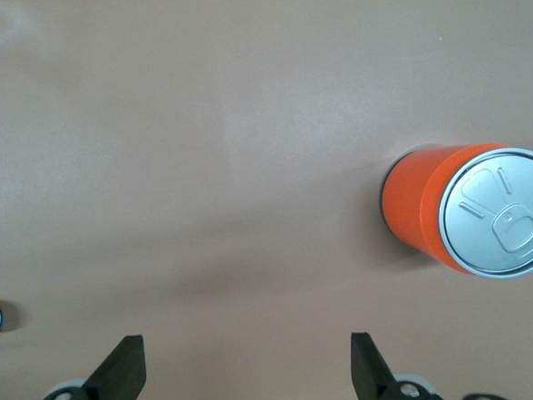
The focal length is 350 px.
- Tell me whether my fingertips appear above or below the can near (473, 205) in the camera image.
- Below
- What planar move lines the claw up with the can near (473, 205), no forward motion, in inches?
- Right 10.4 inches, then up 1.4 inches
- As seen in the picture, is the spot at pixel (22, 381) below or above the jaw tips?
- Below
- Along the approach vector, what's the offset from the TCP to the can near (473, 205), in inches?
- About 10.8 inches
